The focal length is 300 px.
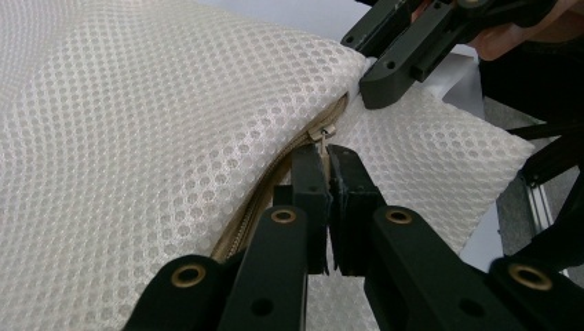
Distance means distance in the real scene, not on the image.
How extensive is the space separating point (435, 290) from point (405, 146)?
0.295 ft

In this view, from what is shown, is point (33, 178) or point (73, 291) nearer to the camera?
point (73, 291)

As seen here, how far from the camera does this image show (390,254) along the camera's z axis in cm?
6.0

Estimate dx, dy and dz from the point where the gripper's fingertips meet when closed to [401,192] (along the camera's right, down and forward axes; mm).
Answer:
(35, 3, 8)

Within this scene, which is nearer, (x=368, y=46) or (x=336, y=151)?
(x=336, y=151)

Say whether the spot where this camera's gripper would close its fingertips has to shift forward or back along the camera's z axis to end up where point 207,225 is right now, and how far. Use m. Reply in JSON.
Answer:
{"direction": "back", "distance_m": 0.023}

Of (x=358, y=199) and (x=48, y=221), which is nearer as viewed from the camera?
(x=358, y=199)

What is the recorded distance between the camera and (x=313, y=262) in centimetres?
7.9

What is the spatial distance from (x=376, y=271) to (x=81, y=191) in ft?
0.402

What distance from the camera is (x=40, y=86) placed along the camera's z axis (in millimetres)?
143

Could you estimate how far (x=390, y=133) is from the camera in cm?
13.4

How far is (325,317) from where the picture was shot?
0.110 meters

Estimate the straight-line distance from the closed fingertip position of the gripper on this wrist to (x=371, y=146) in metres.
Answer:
0.032

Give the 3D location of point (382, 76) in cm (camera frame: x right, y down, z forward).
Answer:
(3.5, -3.5, 11.7)

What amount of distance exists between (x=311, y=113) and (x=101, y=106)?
10.5 centimetres

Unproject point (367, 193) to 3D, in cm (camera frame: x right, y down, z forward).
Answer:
(1.9, 0.7, 7.6)

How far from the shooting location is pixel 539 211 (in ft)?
3.447

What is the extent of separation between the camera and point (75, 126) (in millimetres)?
137

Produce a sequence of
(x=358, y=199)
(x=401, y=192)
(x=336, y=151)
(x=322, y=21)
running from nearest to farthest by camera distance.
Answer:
(x=358, y=199) < (x=336, y=151) < (x=401, y=192) < (x=322, y=21)

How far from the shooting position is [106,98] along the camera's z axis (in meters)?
0.141

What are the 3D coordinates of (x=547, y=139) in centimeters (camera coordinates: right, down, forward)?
(97.2, -9.8, 112.8)

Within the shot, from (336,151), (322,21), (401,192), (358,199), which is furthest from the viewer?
(322,21)

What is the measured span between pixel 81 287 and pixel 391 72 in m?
0.139

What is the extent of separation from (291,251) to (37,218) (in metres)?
0.120

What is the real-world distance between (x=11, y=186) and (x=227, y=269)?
12.3cm

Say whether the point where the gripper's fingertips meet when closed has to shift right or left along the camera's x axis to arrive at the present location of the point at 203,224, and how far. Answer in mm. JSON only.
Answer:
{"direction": "left", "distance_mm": 37}

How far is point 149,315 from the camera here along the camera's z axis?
0.049 metres
